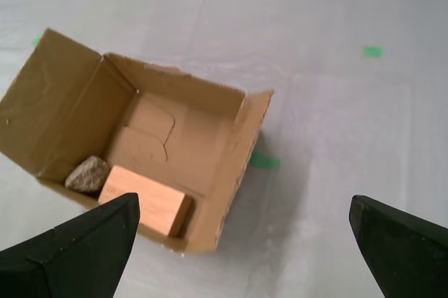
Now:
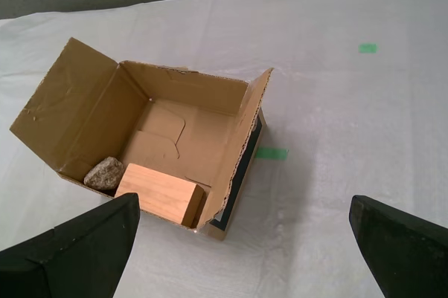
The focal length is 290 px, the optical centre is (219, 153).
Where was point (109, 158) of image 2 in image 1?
[92, 158]
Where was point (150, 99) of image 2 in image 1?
[137, 91]
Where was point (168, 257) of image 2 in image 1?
[153, 264]
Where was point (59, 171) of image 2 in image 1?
[38, 176]
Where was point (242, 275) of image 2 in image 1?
[228, 287]
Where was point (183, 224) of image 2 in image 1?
[170, 236]
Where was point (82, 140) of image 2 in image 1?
[62, 141]
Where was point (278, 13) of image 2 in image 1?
[280, 2]
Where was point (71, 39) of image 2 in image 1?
[47, 29]
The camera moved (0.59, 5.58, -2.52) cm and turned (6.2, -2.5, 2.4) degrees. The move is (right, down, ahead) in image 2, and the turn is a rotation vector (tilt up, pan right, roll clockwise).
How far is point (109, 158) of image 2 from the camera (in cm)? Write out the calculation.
Match in image 1: (92, 158)
Lens distortion: small
Corrected for the turn = (92, 158) rotated by (-6.2, 2.5, -2.4) degrees = (107, 194)
Parallax in y = 194 − 158 = 36 px
Pixels from centre = 194 − 153 = 41 px
Depth = (focal length × move down − pixels from centre × move ahead) / parallax = (290 × 5.58 − 41 × (-2.52)) / 36 = (1618.2 − (-103.32)) / 36 = 1721.52 / 36 = 47.8 cm
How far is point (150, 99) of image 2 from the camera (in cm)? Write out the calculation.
Match in image 1: (137, 91)
Lens distortion: small
Corrected for the turn = (137, 91) rotated by (-6.2, 2.5, -2.4) degrees = (150, 127)
Parallax in y = 127 − 99 = 28 px
Pixels from centre = 127 − 153 = -26 px
Depth = (focal length × move down − pixels from centre × move ahead) / parallax = (290 × 5.58 − (-26) × (-2.52)) / 28 = (1618.2 − 65.52) / 28 = 1552.68 / 28 = 55.5 cm
